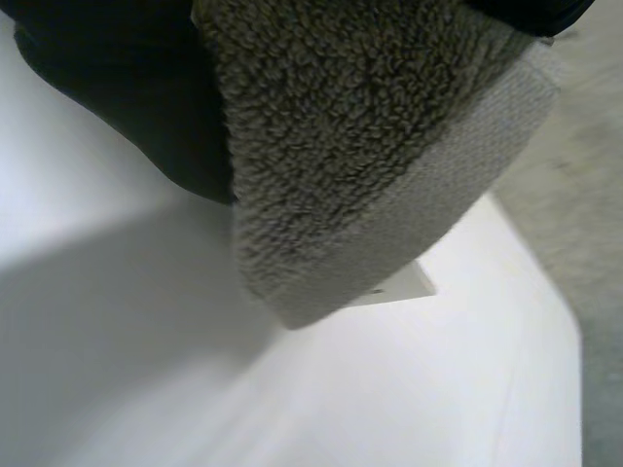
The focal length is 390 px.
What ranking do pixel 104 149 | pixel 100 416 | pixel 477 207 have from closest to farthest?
1. pixel 100 416
2. pixel 104 149
3. pixel 477 207

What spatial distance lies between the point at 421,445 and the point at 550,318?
1.288ft

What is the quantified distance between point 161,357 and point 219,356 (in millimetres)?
29

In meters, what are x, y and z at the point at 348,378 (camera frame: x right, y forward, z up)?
(0.025, 0.235, -0.091)

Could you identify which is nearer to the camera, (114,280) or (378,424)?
(114,280)

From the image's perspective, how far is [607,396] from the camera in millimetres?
631

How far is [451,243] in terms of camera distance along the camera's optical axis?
418 millimetres

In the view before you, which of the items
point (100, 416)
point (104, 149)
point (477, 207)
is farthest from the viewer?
point (477, 207)

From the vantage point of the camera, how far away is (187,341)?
18.3 cm

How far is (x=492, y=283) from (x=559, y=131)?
0.890 ft

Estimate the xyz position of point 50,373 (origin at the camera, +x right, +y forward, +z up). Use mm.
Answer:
(-99, 145, -55)

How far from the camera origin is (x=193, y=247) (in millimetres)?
205

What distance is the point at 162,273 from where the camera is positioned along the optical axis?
0.189m

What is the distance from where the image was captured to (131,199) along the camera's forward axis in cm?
19.4

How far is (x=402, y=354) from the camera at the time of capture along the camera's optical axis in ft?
0.910

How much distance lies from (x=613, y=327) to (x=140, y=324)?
0.701 m

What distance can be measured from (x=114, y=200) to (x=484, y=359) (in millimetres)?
334

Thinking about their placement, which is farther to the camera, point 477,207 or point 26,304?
point 477,207

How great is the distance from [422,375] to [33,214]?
26.1cm

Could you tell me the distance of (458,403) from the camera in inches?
11.61

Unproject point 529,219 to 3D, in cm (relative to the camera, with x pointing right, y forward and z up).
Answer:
(35.2, 60.6, 1.7)

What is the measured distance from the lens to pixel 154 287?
0.184 m

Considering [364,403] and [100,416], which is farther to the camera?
[364,403]
